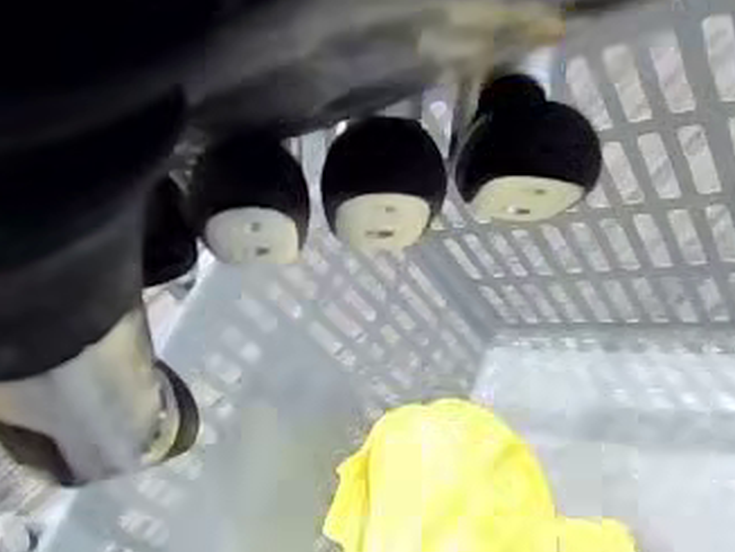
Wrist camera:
Query: How much distance separates the camera from the surface at column 93, row 226?
Result: 61 millimeters
Query: Which has the larger depth value, the surface at column 483, row 399 or the surface at column 695, row 161?
Result: the surface at column 483, row 399
Query: Report the depth value at the surface at column 492, row 5.
Result: 76 millimeters
Query: In terms of distance from the camera, does the surface at column 659, row 359 exceed the surface at column 113, row 390?
Result: yes
Query: how far away is the surface at column 512, row 417 from the camera in this shot
Result: 355 millimeters
Query: how far is the surface at column 659, row 359 from the surface at column 93, row 226 in real life
Result: 325 millimeters
Query: Work out how far the surface at column 512, row 417 is from the surface at column 483, row 399.
Result: 19 millimeters
